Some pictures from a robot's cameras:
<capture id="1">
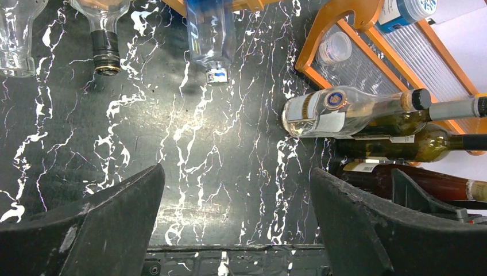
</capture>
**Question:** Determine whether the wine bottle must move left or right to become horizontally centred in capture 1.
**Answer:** left

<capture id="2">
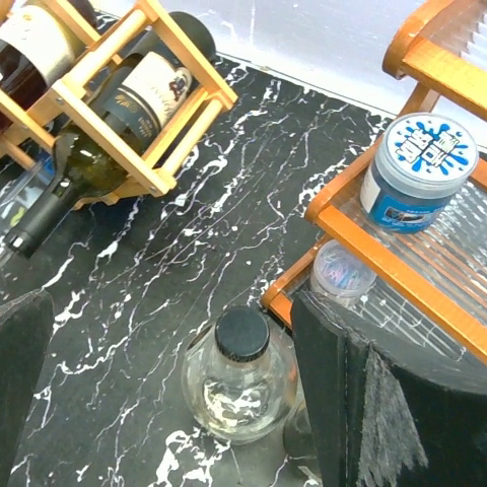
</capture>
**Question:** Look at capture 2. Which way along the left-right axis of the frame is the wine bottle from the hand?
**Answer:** left

